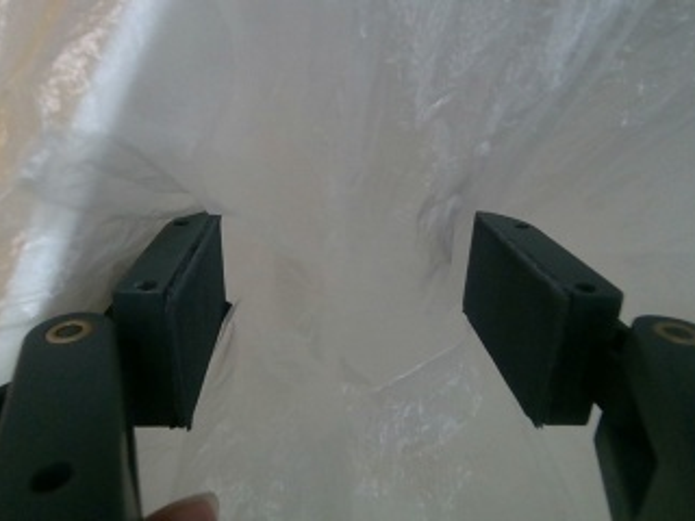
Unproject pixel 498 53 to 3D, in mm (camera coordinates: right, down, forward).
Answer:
(49, -67, 155)

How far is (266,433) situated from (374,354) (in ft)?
0.148

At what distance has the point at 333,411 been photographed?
15.7cm

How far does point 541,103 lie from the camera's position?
0.159 metres

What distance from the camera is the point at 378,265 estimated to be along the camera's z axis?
0.156 meters

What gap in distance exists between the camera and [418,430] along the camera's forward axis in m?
0.155

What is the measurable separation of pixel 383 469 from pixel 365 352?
0.122 ft

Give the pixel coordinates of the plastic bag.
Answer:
(348, 131)

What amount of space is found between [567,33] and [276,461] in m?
0.169

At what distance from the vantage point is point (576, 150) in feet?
0.536

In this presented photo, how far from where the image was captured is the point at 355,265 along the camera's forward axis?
0.155 meters

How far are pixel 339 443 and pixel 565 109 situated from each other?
134 millimetres

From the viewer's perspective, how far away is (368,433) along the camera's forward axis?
0.505 ft

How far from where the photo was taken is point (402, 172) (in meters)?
0.155

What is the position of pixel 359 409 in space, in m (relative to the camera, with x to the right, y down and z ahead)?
(0.004, 0.049, 0.156)
